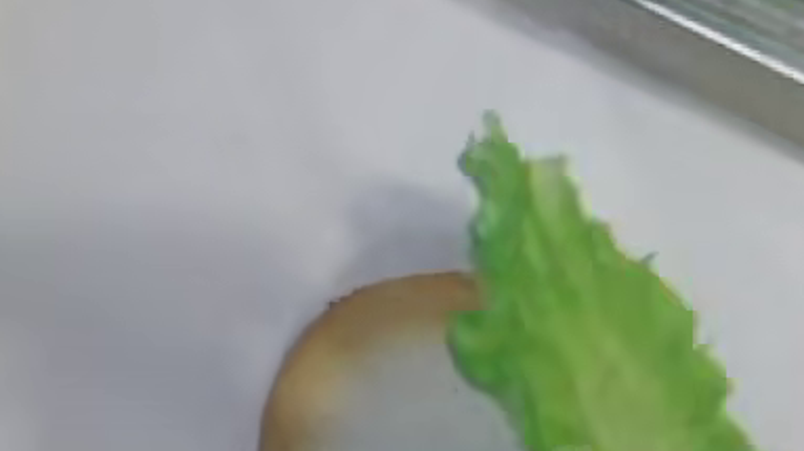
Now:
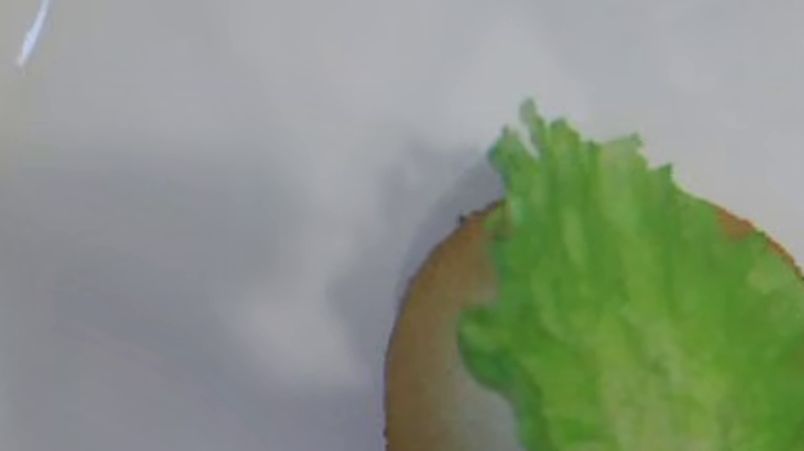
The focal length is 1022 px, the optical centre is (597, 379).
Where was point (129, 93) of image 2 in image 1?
[57, 187]
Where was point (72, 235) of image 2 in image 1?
[2, 307]
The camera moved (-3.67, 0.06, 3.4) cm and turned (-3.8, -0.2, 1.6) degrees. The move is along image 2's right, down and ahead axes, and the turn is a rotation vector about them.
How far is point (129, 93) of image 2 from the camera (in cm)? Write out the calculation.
Match in image 1: (57, 187)
Lens distortion: small
With the camera's turn undone = (57, 187) rotated by (3.8, 0.2, -1.6) degrees = (48, 132)
Shift in x = 48 - 129 = -81 px
Pixels from centre = 48 - 597 = -549 px
Depth = (focal length · move right - pixels from centre · move ahead) / shift = (1022 · (-3.67) - (-549) · 3.4) / (-81) = (-3750.74 - (-1866.6)) / (-81) = -1884.14 / (-81) = 23.3 cm
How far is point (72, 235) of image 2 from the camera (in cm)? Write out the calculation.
Match in image 1: (2, 307)
Lens distortion: small
With the camera's turn undone = (2, 307) rotated by (3.8, 0.2, -1.6) degrees = (0, 255)
Shift in x = 0 - 72 = -72 px
Pixels from centre = 0 - 597 = -597 px
Depth = (focal length · move right - pixels from centre · move ahead) / shift = (1022 · (-3.67) - (-597) · 3.4) / (-72) = (-3750.74 - (-2029.8)) / (-72) = -1720.94 / (-72) = 23.9 cm
